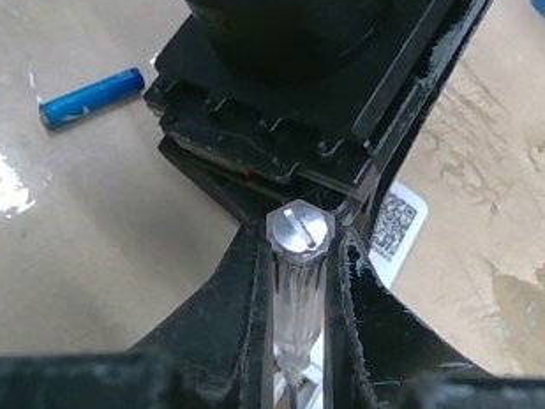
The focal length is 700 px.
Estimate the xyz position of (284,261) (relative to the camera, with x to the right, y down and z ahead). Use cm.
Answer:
(0.2, 1.1, 13.5)

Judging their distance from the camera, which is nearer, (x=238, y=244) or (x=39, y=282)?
(x=238, y=244)

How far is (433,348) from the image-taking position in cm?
8.7

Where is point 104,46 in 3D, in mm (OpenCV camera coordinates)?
(-71, -68, 296)

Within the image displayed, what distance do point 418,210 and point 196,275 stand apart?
0.312 feet

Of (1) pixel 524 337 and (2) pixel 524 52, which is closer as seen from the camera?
(1) pixel 524 337

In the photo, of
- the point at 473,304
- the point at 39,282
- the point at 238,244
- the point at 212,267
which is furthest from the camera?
the point at 473,304

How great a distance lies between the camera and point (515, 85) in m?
0.359

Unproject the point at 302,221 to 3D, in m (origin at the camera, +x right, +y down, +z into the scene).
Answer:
(0.006, 0.003, 0.136)

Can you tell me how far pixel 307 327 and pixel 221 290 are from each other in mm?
56

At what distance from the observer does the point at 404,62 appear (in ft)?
0.613

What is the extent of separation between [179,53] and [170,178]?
8.2cm

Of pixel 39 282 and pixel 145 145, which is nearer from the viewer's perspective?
pixel 39 282

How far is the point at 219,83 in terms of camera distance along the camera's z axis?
200 mm

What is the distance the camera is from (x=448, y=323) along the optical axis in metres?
0.298

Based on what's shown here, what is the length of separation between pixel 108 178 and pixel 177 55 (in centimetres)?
8.2

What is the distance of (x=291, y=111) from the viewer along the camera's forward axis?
18.7cm

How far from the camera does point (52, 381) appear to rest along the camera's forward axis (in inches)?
1.40

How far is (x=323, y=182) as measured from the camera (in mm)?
186

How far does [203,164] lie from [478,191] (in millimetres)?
163

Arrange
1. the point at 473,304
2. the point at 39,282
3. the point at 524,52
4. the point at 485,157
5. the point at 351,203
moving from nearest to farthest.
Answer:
the point at 351,203
the point at 39,282
the point at 473,304
the point at 485,157
the point at 524,52

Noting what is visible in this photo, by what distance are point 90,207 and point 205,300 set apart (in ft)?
0.584

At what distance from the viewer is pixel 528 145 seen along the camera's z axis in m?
0.347
